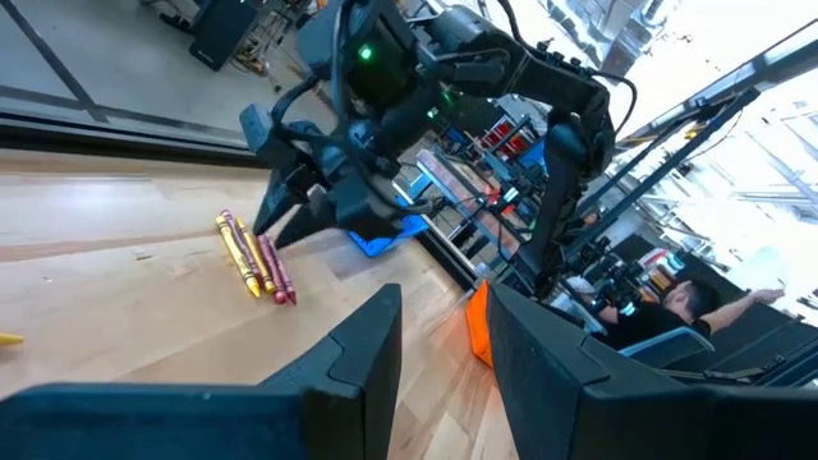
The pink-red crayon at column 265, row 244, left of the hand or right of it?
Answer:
left
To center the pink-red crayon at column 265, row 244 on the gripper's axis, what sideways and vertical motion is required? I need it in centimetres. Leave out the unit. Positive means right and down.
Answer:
(-15.5, 9.3)
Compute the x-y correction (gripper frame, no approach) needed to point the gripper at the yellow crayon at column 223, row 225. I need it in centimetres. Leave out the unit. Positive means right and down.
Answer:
(-18.6, 6.8)
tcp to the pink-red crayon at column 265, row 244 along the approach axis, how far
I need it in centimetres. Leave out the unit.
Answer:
27.9
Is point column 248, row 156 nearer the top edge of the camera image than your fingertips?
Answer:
yes
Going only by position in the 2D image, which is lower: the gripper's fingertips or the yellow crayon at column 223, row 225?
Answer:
the gripper's fingertips
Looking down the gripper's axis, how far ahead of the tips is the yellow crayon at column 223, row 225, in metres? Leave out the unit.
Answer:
0.264
